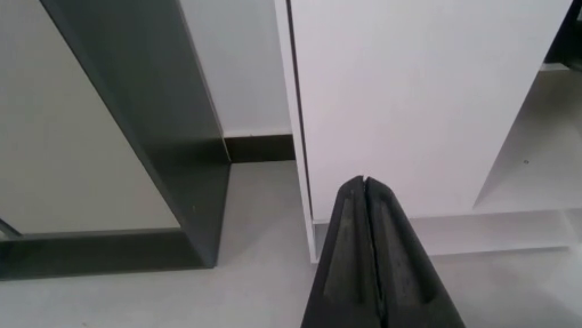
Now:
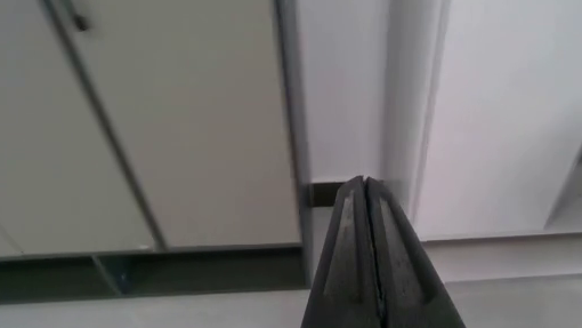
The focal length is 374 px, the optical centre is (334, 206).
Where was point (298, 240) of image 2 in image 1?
[177, 224]
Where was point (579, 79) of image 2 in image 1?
[507, 35]
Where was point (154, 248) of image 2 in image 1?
[4, 236]
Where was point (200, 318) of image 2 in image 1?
[85, 304]
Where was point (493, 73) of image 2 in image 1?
[380, 27]
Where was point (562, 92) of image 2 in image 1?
[483, 52]
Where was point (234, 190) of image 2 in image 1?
[72, 176]
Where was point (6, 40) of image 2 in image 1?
out of view
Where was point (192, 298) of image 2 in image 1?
[78, 280]
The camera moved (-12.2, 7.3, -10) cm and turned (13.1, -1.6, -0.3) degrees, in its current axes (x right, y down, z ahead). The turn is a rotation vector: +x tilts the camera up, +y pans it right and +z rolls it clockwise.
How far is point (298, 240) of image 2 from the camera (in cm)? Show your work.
In image 1: (177, 224)
Lens distortion: small
With the camera's turn undone = (177, 224) rotated by (-13.1, 1.6, 0.3) degrees = (183, 311)
Parallax in x = 183 − 298 = -115 px
Pixels from centre = 183 − 334 = -151 px
Depth = (focal length × move right − pixels from centre × move ahead) / parallax = (374 × (-12.2) − (-151) × (-10)) / (-115) = (-4562.8 − 1510) / (-115) = -6072.8 / (-115) = 52.8 cm
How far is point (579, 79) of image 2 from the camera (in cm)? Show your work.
In image 1: (507, 35)
Lens distortion: small
With the camera's turn undone = (507, 35) rotated by (-13.1, 1.6, 0.3) degrees = (507, 129)
Parallax in x = 507 − 579 = -72 px
Pixels from centre = 507 − 334 = 173 px
Depth = (focal length × move right − pixels from centre × move ahead) / parallax = (374 × (-12.2) − 173 × (-10)) / (-72) = (-4562.8 − (-1730)) / (-72) = -2832.8 / (-72) = 39.3 cm
